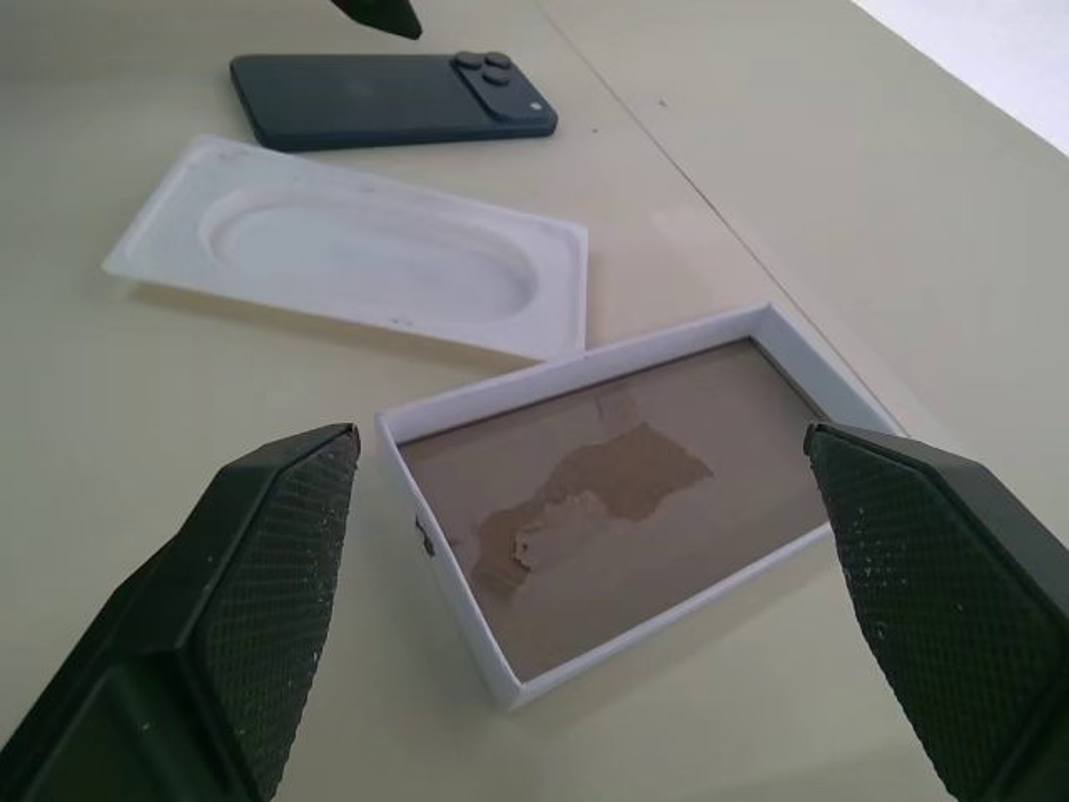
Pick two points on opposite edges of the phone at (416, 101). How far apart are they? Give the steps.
Actual size ≈ 16.4 cm
Edge pixels: (243, 104), (545, 99)
Size in the image = sqrt((545 - 243)^2 + (104 - 99)^2) = 302 px
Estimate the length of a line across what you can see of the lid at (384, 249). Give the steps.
Actual size ≈ 18.1 cm
Edge pixels: (147, 202), (584, 290)
Size in the image = sqrt((584 - 147)^2 + (290 - 202)^2) = 446 px
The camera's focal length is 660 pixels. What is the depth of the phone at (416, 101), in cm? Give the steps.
Depth = focal length * actual size / size in the image = 660 * 16.4 / 302 = 35.8 cm
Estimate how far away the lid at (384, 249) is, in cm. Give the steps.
Depth = focal length * actual size / size in the image = 660 * 18.1 / 446 = 26.8 cm
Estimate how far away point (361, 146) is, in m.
0.325
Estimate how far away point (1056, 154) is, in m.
0.503
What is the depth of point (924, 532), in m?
0.072
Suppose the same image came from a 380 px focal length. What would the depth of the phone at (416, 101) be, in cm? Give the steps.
Depth = focal length * actual size / size in the image = 380 * 16.4 / 302 = 20.6 cm
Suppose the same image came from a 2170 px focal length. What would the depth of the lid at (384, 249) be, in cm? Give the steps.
Depth = focal length * actual size / size in the image = 2170 * 18.1 / 446 = 88.1 cm
